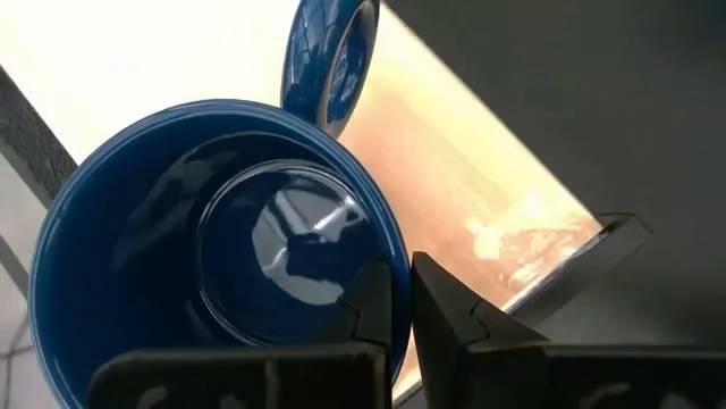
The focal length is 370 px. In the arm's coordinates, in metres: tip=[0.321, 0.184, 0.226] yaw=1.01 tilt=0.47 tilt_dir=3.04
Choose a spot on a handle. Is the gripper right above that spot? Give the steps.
Handle: pixel (331, 40)
Where the gripper would land: (434, 246)
Gap right in the picture ≈ -0.020 m
Gap up in the picture ≈ 0.071 m
Picture right, in the arm's axes = (cos(yaw), sin(yaw)) = (cos(1.01), sin(1.01)) = (0.532, 0.847)
Picture up, in the arm's axes = (-sin(yaw), cos(yaw)) = (-0.847, 0.532)
Move = gap right × picture right + gap up × picture up = -0.020 × (0.532, 0.847) + 0.071 × (-0.847, 0.532) = (-0.071, 0.021) m
New position = tip + move = (0.321, 0.184) + (-0.071, 0.021) = (0.250, 0.205) m
Distance to move = √((-0.071)² + 0.021²) = 0.074 m
Lined up (within 0.02 m)? 0.074 ≥ 0.02, so no
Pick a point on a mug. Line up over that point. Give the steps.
Mug: pixel (220, 220)
Where the gripper would land: (434, 246)
Gap right in the picture ≈ -0.079 m
Gap up in the picture ≈ 0.017 m
Picture right, in the arm's axes = (cos(yaw), sin(yaw)) = (cos(1.01), sin(1.01)) = (0.532, 0.847)
Picture up, in the arm's axes = (-sin(yaw), cos(yaw)) = (-0.847, 0.532)
Move = gap right × picture right + gap up × picture up = -0.079 × (0.532, 0.847) + 0.017 × (-0.847, 0.532) = (-0.056, -0.058) m
New position = tip + move = (0.321, 0.184) + (-0.056, -0.058) = (0.265, 0.126) m
Distance to move = √((-0.056)² + (-0.058)²) = 0.081 m
Lined up to begin with (within 0.02 m)? 0.081 ≥ 0.02, so no
